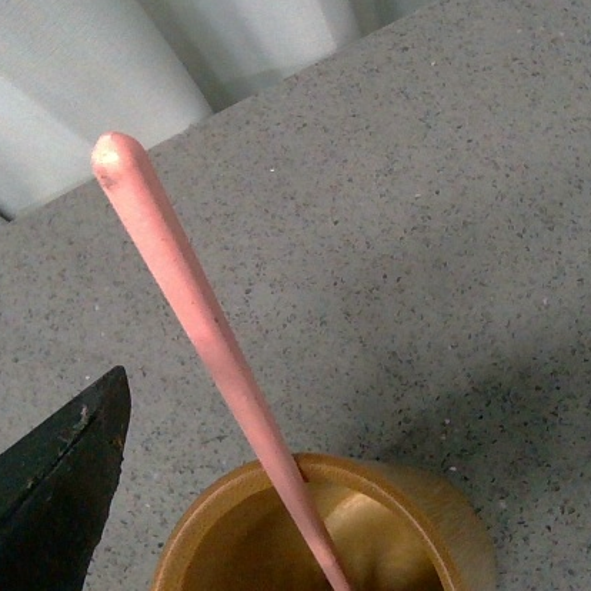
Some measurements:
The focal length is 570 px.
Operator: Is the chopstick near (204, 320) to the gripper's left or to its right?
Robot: For the chopstick near (204, 320), it's left.
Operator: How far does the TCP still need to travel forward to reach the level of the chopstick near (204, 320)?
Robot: 7 millimetres more.
